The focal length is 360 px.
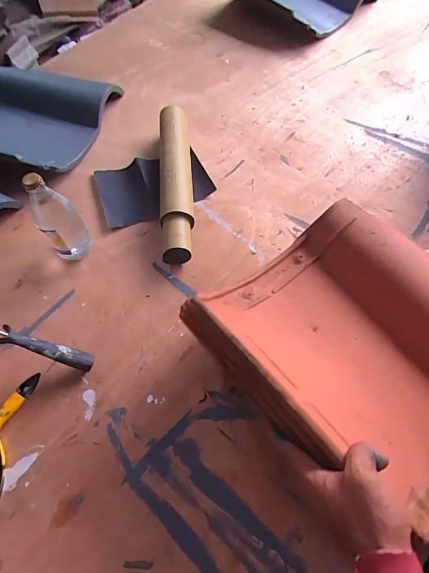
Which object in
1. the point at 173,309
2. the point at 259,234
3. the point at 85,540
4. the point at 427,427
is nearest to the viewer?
the point at 427,427

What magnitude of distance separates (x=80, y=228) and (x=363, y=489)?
0.548 metres

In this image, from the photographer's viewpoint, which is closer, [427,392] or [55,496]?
[427,392]

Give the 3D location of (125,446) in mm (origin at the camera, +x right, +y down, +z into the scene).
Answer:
(-123, 222, 496)

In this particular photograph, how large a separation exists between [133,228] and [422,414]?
536 mm

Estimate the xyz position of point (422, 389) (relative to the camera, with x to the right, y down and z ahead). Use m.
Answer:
(0.241, 0.119, 0.415)

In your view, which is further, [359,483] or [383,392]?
[383,392]

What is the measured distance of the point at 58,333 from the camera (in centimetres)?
57.4

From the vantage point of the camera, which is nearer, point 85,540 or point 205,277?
point 85,540

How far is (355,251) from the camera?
46.8cm

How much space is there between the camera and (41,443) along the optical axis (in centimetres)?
50.0

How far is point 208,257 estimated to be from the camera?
0.637 metres

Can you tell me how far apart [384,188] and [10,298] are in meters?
0.721

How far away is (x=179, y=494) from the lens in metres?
0.465

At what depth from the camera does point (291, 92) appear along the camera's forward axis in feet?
2.734

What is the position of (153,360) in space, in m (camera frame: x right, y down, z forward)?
(-0.095, 0.114, 0.554)

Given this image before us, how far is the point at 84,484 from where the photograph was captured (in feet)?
1.554

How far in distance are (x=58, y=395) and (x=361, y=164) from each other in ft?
2.275

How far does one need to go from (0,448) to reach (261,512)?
364 mm

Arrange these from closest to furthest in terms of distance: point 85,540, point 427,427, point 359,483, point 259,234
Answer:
point 359,483, point 427,427, point 85,540, point 259,234

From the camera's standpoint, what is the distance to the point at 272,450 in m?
0.486

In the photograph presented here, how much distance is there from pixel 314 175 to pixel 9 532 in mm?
752

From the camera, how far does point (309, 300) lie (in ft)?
1.534
